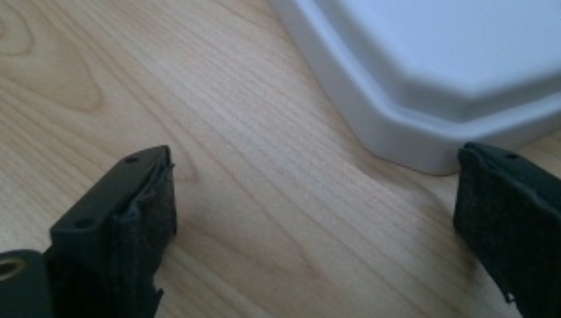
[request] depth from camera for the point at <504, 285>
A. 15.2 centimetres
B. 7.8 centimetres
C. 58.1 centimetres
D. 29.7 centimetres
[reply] B. 7.8 centimetres
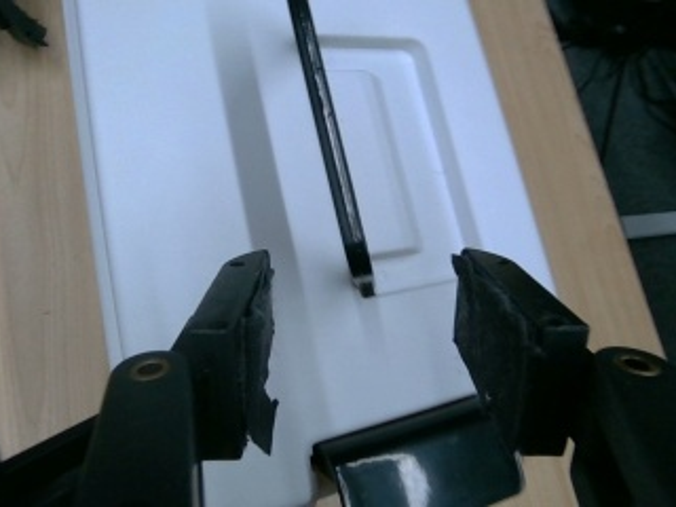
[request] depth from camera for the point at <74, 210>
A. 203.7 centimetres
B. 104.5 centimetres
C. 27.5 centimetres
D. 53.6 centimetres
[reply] C. 27.5 centimetres
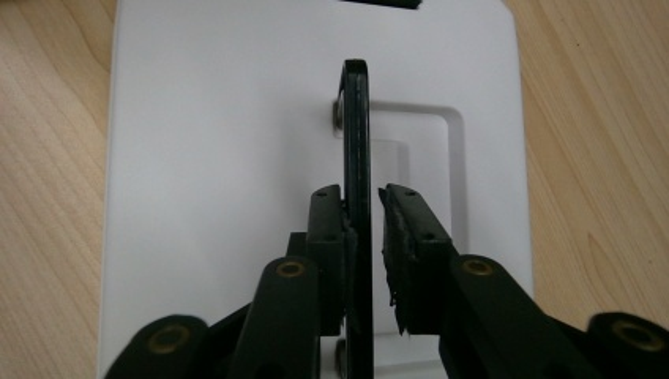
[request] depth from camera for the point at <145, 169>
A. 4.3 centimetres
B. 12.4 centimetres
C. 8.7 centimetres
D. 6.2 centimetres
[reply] B. 12.4 centimetres
